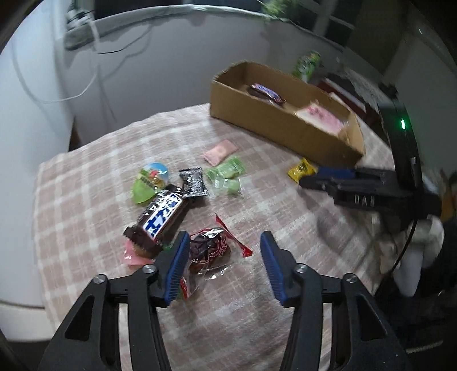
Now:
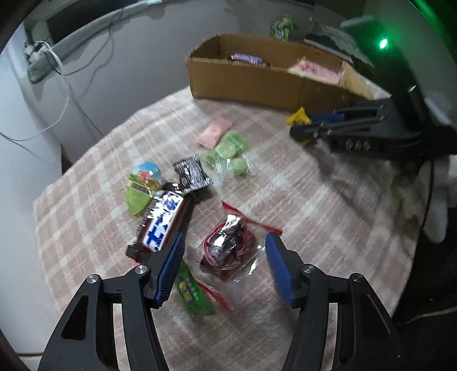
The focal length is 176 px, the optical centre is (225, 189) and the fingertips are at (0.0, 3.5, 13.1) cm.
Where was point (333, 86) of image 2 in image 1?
[332, 136]
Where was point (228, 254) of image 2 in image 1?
[202, 252]
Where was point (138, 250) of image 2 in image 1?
[136, 233]
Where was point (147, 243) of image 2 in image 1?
[146, 228]
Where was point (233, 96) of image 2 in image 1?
[243, 123]
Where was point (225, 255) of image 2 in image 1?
[199, 252]
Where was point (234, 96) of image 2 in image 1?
[244, 124]
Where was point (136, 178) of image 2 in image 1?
[146, 174]
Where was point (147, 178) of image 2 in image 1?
[156, 176]
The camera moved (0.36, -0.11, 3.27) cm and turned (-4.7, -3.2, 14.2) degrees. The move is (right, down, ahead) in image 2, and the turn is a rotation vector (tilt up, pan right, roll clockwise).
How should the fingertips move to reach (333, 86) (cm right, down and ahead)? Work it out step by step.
Match in image 1: (332, 136)
Lens distortion: too large to triangulate
Depth ≈ 14.9 cm
Right of the camera ≈ 12.6 cm
Down from the camera ≈ -12.0 cm
From the fingertips = (right, down, depth) − fingertips = (12.6, -12.0, 14.9) − (0.0, 3.5, 13.1) = (12.6, -15.5, 1.8) cm
Would the fingertips close on that exact spot? no
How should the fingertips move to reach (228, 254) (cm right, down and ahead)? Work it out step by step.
Match in image 1: (202, 252)
Lens distortion: too large to triangulate
Depth ≈ 11.4 cm
Right of the camera ≈ 0.2 cm
Down from the camera ≈ 4.4 cm
From the fingertips = (right, down, depth) − fingertips = (0.2, 4.4, 11.4) − (0.0, 3.5, 13.1) = (0.2, 0.9, -1.7) cm
Would the fingertips close on that exact spot? yes
